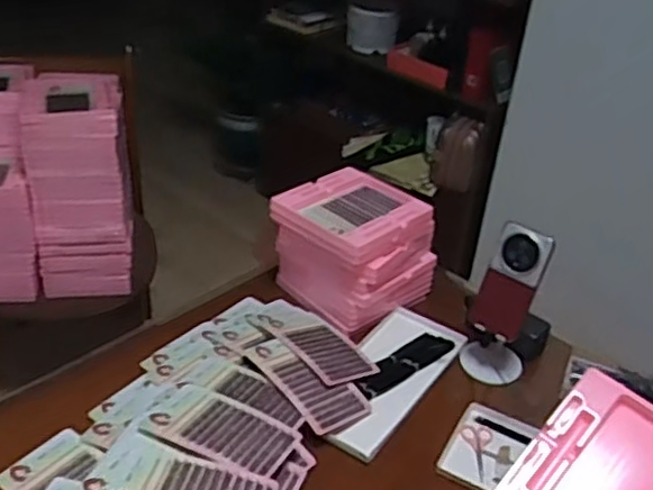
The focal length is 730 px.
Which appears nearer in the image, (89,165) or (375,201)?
(375,201)

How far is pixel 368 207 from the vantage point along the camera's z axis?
1206 mm

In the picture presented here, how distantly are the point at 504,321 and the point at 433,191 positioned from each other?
143.5cm

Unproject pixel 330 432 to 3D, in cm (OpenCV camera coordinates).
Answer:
(0.6, 25.5, 99.8)

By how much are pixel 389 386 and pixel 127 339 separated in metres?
0.420

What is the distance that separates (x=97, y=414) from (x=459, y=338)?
22.24 inches

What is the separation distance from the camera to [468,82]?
2.256 meters

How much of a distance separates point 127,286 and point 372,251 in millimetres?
864

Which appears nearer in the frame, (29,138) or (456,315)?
(456,315)

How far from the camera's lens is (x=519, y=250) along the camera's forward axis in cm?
104.8

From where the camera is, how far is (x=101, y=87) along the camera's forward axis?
168.0 cm

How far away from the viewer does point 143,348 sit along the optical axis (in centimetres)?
113.9

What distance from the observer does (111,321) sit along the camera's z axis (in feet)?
6.315

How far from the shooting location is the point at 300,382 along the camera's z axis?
1.036m

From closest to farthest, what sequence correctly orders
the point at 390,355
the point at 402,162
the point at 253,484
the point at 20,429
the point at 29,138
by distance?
the point at 253,484 → the point at 20,429 → the point at 390,355 → the point at 29,138 → the point at 402,162

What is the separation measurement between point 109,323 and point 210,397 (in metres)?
1.041

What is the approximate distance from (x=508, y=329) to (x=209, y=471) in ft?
1.635

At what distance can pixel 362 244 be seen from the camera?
1.101m

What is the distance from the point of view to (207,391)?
38.31 inches

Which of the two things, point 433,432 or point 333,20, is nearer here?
point 433,432

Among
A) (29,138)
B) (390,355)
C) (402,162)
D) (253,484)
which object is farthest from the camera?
(402,162)

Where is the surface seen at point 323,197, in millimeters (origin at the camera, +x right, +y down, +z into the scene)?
(-5, -81, 1246)

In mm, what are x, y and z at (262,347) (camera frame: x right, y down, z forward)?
(-95, 153, 1092)
